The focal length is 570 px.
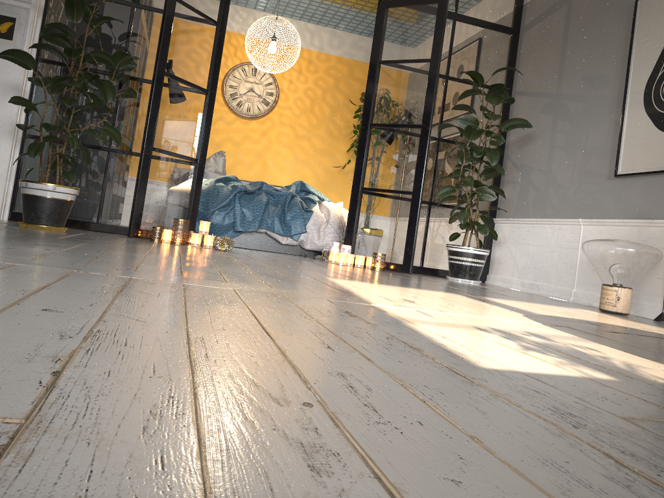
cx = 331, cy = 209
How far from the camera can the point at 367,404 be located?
0.74 m

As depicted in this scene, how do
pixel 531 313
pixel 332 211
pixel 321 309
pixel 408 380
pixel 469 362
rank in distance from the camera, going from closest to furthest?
pixel 408 380
pixel 469 362
pixel 321 309
pixel 531 313
pixel 332 211

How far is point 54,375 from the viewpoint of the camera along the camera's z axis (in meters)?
0.68

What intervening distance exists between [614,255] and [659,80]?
1.24 m

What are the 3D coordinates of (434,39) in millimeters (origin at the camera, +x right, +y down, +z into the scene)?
(844, -1395, 4710)

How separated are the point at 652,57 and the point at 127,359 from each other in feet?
12.9

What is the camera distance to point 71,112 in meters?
3.81

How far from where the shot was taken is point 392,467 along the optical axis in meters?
0.54

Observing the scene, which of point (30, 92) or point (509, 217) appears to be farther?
point (509, 217)

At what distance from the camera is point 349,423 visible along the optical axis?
653 millimetres

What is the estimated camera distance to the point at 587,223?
408 centimetres

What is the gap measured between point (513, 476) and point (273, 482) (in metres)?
0.24

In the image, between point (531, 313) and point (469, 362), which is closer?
point (469, 362)

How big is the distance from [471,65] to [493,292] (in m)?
2.36

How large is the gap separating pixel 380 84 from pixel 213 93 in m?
1.42

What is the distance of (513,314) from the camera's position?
94.3 inches

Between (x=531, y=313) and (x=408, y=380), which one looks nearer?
(x=408, y=380)

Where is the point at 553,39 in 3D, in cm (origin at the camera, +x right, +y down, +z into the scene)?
(187, -144, 484)

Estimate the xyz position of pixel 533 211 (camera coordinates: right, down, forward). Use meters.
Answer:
(1.67, 0.02, 4.74)

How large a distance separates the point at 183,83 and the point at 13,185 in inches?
56.9

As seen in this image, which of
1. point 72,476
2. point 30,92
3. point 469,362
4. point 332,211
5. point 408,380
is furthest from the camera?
point 332,211

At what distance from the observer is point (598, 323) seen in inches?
98.9

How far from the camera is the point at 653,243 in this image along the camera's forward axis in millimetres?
3512
